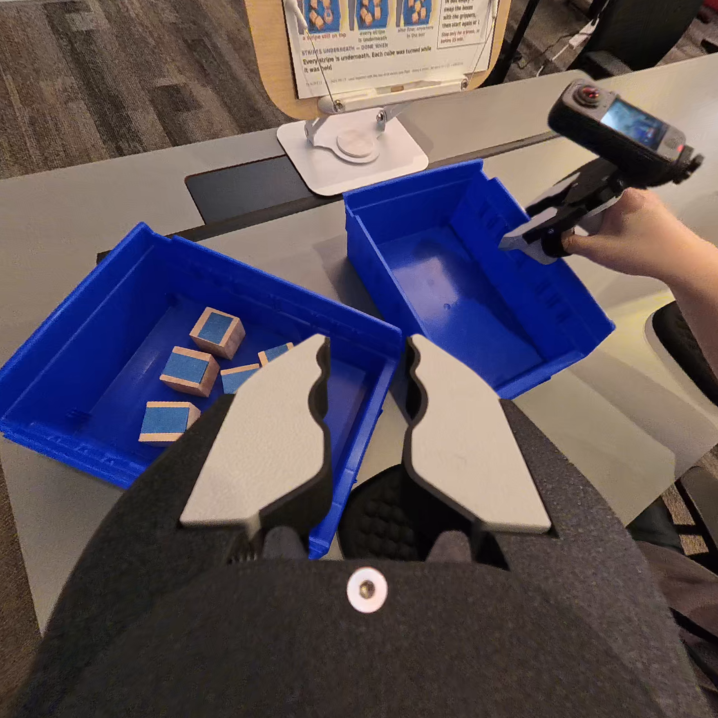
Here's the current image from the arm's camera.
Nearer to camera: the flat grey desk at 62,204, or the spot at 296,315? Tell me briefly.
The nearer one is the spot at 296,315.
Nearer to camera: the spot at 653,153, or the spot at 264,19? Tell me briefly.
The nearer one is the spot at 653,153.
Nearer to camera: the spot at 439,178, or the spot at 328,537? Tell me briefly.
The nearer one is the spot at 328,537.
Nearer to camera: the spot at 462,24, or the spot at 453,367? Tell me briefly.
The nearer one is the spot at 453,367.
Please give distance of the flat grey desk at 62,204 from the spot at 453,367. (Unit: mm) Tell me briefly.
Around 576 mm, point to point.
